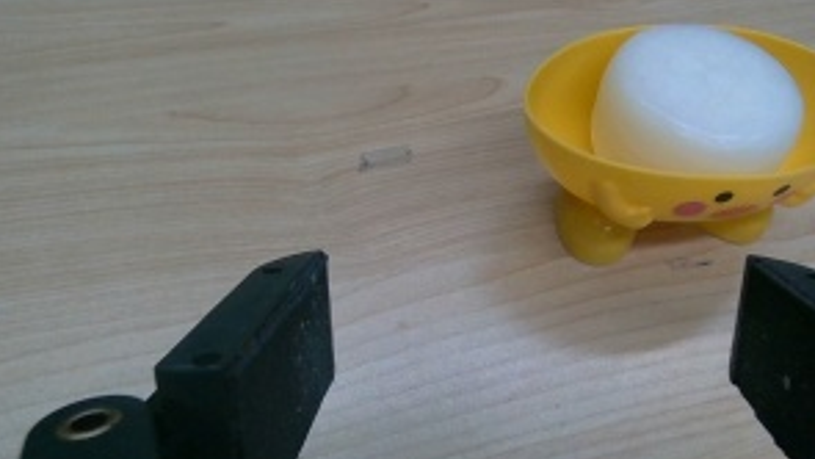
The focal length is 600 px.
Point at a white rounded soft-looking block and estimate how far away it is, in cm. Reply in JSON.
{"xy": [697, 98], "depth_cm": 18.4}
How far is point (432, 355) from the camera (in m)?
0.20
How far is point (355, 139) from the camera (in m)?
0.25
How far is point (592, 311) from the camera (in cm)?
21.2
